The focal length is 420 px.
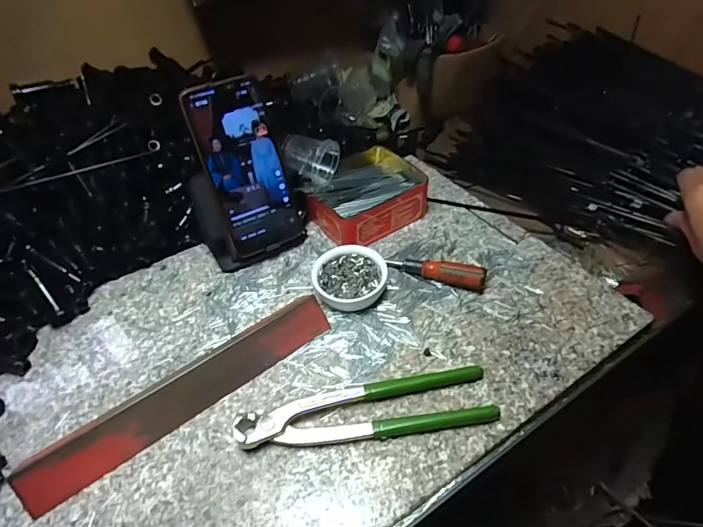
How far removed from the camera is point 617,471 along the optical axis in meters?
0.758

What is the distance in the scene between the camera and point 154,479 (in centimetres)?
31.0

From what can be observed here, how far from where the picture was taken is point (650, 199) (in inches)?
18.12

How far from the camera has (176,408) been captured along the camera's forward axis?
339 millimetres

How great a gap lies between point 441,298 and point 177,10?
0.510m

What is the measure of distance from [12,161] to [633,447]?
1.015 metres

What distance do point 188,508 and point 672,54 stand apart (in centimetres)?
77.4

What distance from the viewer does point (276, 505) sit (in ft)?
0.969

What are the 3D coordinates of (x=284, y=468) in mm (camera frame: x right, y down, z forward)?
(-50, 153, 313)

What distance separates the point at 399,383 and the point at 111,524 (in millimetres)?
231

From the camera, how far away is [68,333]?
41.1cm

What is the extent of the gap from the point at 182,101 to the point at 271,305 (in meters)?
0.207

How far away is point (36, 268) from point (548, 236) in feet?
1.838

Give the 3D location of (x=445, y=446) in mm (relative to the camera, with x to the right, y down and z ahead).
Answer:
(71, 138, 319)

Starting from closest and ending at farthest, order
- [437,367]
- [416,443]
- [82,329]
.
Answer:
[416,443], [437,367], [82,329]

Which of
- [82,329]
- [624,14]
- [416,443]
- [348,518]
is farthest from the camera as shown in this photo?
[624,14]

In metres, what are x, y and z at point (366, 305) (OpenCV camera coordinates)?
(0.014, 0.040, 0.402)

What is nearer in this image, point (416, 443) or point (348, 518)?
point (348, 518)

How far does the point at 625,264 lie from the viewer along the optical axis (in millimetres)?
471

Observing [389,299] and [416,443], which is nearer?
[416,443]

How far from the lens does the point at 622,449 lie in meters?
0.768

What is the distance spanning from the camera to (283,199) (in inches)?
17.75
